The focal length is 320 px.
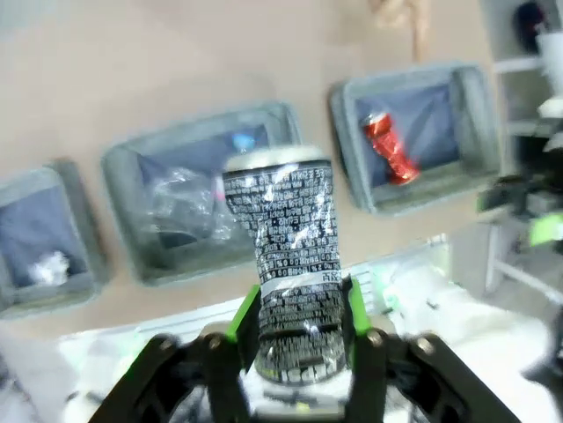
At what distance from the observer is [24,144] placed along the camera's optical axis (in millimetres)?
411

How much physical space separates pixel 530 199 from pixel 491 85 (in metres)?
0.424

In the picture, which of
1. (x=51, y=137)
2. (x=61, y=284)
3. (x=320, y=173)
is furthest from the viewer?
(x=61, y=284)

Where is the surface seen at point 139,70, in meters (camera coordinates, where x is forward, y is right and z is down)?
(0.430, -0.230, -0.230)

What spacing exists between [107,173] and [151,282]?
172mm

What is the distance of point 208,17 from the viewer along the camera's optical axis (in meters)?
0.429

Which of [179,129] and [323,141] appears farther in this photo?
[323,141]

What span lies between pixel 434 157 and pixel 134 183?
20.96 inches

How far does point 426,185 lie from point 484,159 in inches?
5.11

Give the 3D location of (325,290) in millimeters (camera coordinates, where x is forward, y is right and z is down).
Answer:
(136, 18, 32)

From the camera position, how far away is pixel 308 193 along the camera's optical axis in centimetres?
12.4

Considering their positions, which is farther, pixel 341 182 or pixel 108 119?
pixel 341 182

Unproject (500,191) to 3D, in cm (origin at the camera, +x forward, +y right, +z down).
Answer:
(29.6, 23.9, -2.7)

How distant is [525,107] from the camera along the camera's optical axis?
1.567 meters

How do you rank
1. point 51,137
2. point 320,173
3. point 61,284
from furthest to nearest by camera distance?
1. point 61,284
2. point 51,137
3. point 320,173

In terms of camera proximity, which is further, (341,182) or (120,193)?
(341,182)

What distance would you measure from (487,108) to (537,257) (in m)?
2.315

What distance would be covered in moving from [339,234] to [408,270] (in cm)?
30.4

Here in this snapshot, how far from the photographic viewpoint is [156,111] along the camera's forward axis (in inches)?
17.82

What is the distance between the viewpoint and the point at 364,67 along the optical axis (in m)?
0.498

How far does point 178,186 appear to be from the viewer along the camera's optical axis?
0.478m

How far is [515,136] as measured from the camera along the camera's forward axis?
4.645ft

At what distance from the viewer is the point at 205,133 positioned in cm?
46.8
